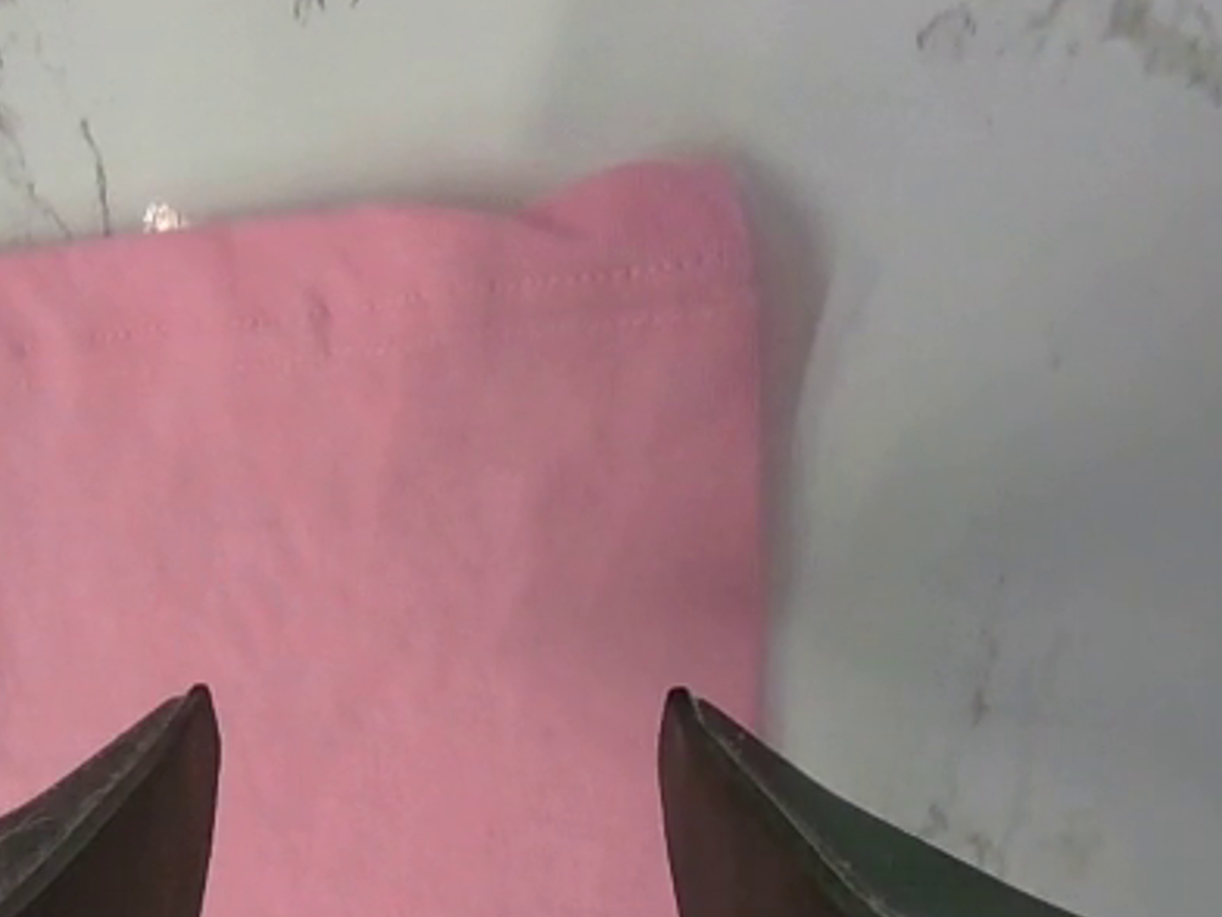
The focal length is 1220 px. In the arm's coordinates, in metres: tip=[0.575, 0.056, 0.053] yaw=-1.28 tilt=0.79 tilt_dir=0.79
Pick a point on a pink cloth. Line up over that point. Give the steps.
Pink cloth: at (403, 478)
Going straight down, the gripper lands at: (549, 655)
Error right in the picture ≈ -0.024 m
Error up in the picture ≈ 0.026 m
Picture right, in the arm's axes = (cos(yaw), sin(yaw)) = (cos(-1.28), sin(-1.28)) = (0.287, -0.958)
Picture up, in the arm's axes = (-sin(yaw), cos(yaw)) = (0.958, 0.287)
Move = error right × picture right + error up × picture up = -0.024 × (0.287, -0.958) + 0.026 × (0.958, 0.287) = (0.018, 0.030) m
Goal = tip + move = (0.575, 0.056) + (0.018, 0.030) = (0.593, 0.086) m
Distance to move = √(0.018² + 0.030²) = 0.035 m
Lined up to begin with (within 0.02 m)? 0.035 ≥ 0.02, so no
